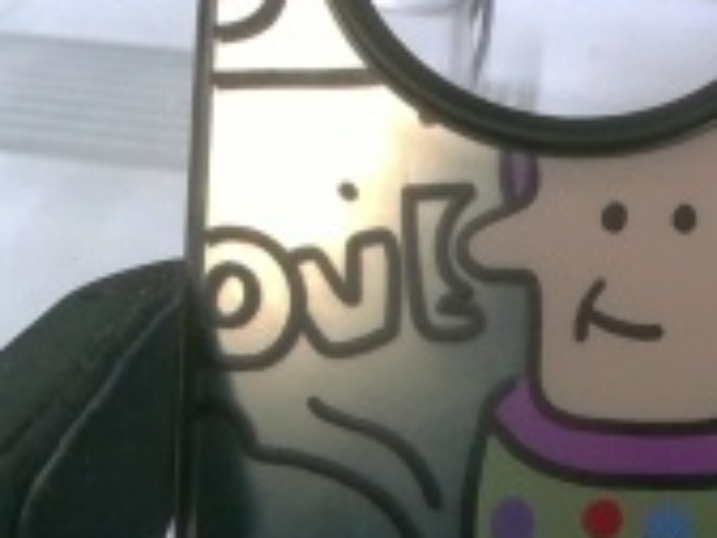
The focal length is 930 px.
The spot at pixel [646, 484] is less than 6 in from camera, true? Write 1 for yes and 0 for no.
1
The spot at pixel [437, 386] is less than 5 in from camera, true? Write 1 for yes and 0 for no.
1
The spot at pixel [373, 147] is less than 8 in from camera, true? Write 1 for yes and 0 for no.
1
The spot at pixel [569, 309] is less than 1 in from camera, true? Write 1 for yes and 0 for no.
0
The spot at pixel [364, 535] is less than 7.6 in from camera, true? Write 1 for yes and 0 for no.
1
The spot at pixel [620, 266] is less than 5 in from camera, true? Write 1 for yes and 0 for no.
1
